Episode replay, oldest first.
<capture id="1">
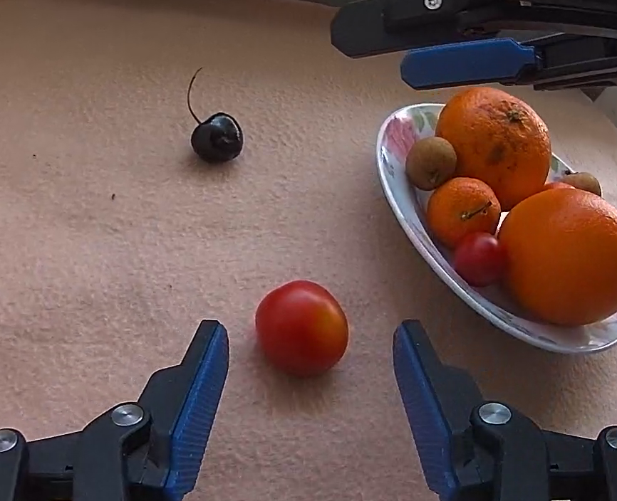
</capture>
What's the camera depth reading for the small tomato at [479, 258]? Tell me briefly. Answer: The camera is 184 mm from the small tomato at [479, 258].
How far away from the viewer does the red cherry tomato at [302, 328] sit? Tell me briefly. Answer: About 142 mm.
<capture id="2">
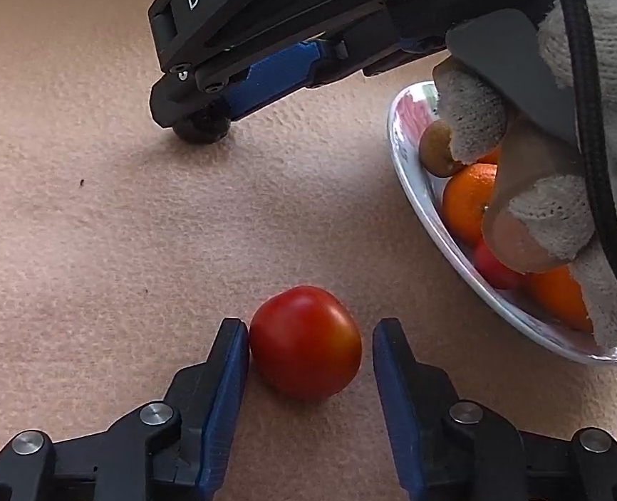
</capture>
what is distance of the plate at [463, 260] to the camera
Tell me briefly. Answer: I'd estimate 144 mm.
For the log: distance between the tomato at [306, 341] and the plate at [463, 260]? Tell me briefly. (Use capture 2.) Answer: It's about 64 mm.
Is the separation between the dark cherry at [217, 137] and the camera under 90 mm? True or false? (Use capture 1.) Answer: False.
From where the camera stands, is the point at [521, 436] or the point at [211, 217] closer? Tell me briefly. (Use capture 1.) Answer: The closer one is the point at [521, 436].
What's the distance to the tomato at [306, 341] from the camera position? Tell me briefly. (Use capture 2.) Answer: It's 115 mm away.
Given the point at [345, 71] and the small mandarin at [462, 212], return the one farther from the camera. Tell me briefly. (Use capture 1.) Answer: Probably the point at [345, 71].
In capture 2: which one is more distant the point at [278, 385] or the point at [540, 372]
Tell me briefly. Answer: That's the point at [540, 372].
